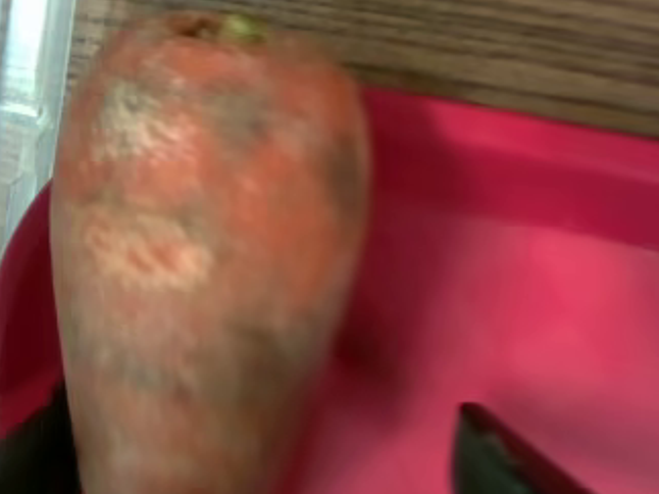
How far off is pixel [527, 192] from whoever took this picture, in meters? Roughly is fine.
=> around 0.10 m
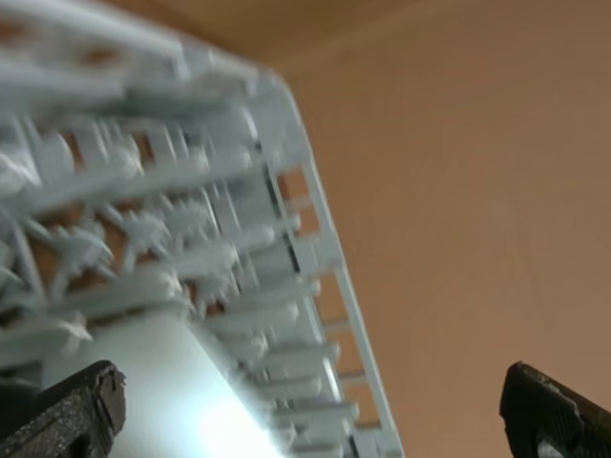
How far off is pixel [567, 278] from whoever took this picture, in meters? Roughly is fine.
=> around 0.42 m
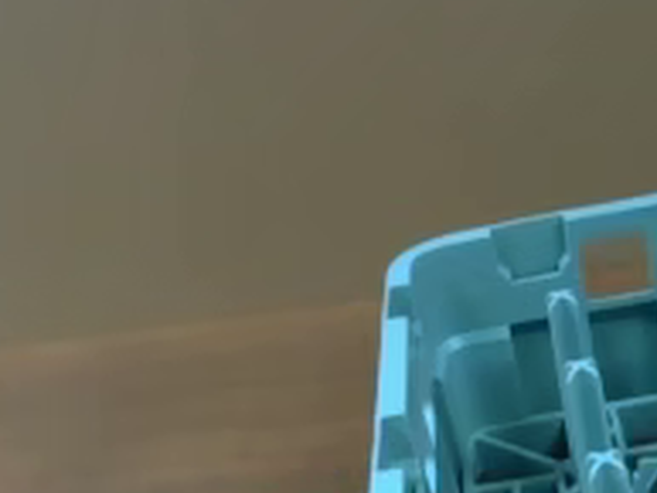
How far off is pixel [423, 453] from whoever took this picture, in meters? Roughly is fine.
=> around 0.32 m
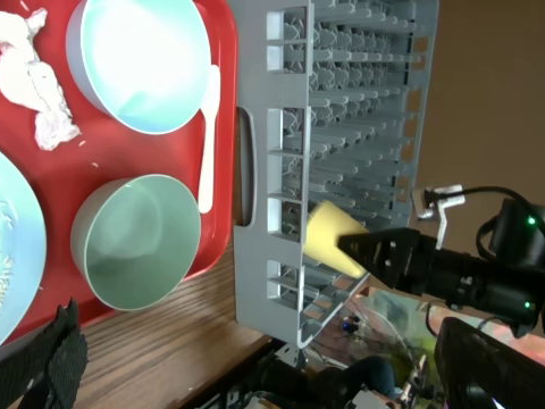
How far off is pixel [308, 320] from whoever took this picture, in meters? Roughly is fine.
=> around 0.54 m
